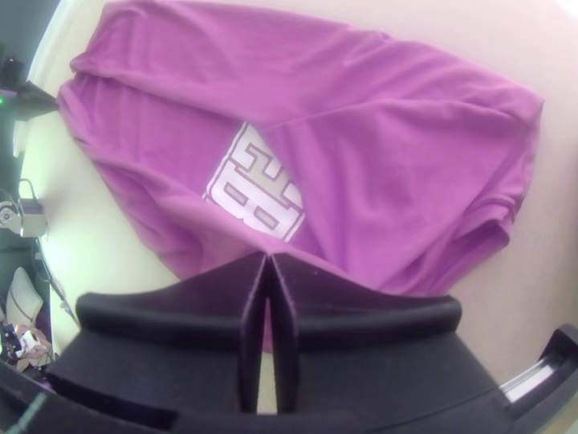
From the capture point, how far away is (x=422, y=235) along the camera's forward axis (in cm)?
16.4

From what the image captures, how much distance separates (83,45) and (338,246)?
582 millimetres

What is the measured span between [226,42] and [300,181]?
0.164m

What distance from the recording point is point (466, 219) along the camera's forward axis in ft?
0.518

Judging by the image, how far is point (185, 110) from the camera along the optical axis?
25.0cm

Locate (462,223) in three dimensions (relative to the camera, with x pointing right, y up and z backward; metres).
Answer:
(0.117, -0.007, -0.160)

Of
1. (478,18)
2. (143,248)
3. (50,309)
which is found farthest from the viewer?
(50,309)

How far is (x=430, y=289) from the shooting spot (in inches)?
7.02

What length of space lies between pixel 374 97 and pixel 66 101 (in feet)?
1.538

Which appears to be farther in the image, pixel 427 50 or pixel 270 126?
pixel 270 126

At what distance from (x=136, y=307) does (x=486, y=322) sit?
23.3 centimetres

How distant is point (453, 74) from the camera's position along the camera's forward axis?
0.489 ft

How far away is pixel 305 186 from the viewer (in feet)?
0.643

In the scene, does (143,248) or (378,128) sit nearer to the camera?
(378,128)

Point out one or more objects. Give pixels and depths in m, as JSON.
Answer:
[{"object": "shirt", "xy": [398, 169], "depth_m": 0.168}]

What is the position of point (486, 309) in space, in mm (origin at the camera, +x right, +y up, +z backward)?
(154, -77, -166)

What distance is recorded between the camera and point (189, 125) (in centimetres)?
24.9

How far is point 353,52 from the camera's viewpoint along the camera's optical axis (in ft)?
0.581
